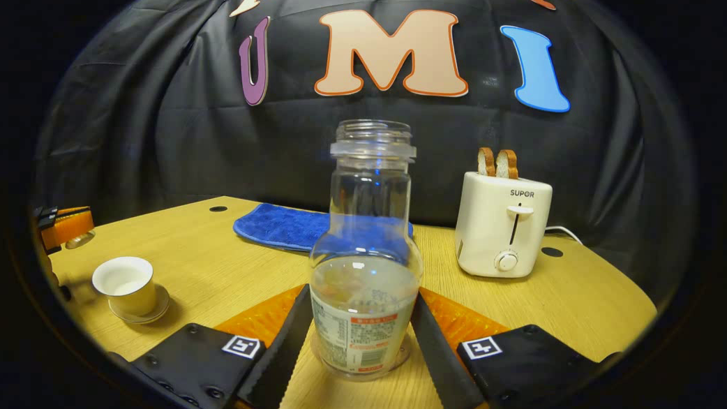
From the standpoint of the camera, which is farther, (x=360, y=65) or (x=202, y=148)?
(x=202, y=148)

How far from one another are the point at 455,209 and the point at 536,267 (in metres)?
0.260

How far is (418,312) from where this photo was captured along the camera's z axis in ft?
0.394

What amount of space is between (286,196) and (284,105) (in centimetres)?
31.2

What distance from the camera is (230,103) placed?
610 mm

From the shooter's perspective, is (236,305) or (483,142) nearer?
(236,305)

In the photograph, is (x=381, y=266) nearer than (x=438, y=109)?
Yes

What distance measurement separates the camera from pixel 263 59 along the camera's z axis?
448mm

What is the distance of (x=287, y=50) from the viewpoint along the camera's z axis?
0.493 m

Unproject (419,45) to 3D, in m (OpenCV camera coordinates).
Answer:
(0.136, -0.436, 0.394)

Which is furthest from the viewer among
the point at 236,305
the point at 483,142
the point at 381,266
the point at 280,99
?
the point at 280,99

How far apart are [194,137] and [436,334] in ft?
3.430

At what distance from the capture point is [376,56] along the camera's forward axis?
1.424ft

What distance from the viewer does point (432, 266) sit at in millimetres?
348

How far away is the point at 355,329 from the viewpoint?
9.5 cm

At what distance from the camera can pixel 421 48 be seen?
396 mm

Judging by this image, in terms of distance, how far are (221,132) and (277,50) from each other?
1.272 feet

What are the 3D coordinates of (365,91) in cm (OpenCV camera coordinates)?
(0.4, -30.9, 47.7)

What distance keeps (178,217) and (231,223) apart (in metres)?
0.214

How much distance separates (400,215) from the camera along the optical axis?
0.098 metres

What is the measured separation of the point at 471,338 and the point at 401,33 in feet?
2.103

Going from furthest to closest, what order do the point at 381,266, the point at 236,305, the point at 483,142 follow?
the point at 483,142 > the point at 236,305 > the point at 381,266

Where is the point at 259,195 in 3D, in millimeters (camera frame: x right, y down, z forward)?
(-347, -32, 683)
